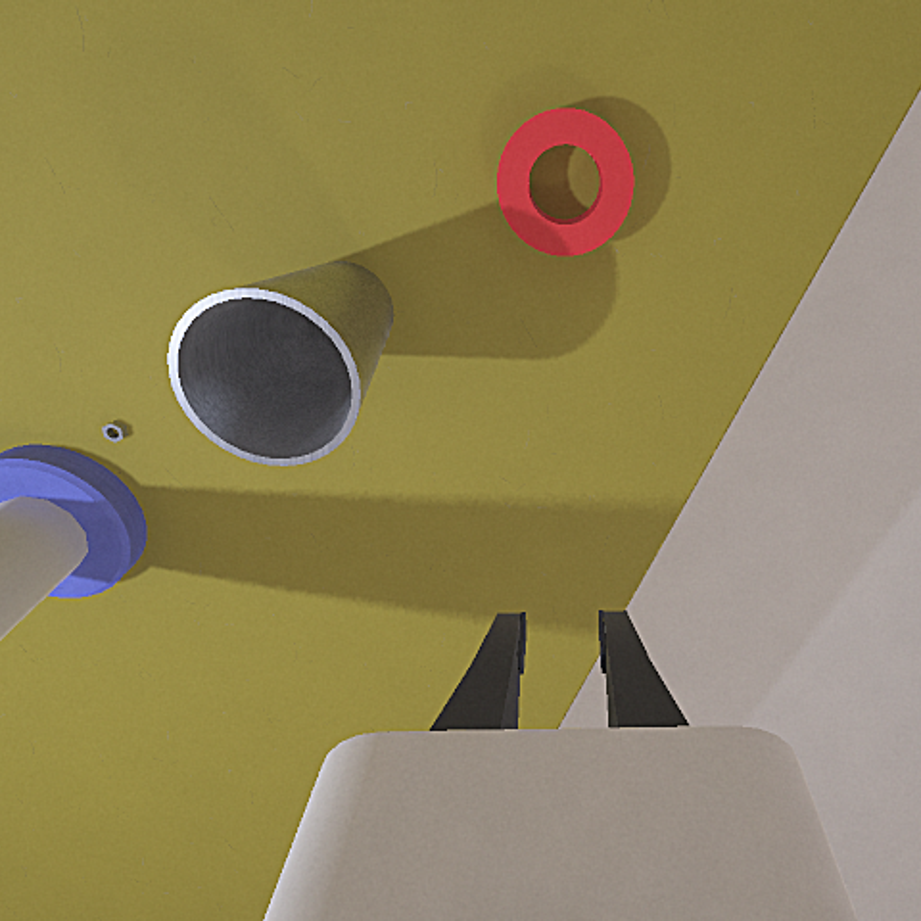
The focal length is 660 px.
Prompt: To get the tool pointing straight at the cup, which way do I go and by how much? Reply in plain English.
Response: The move is 12.5 cm left and 2.4 cm up.

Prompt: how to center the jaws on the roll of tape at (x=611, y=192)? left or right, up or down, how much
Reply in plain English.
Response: The move is 2.1 cm right and 9.2 cm up.

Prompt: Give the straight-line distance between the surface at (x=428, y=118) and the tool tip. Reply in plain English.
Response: The fingertips are 22.9 cm from the surface at (x=428, y=118).

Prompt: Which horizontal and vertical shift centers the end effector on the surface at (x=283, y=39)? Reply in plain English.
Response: Adjust 11.6 cm left and 15.0 cm up.

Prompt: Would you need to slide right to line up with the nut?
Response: no

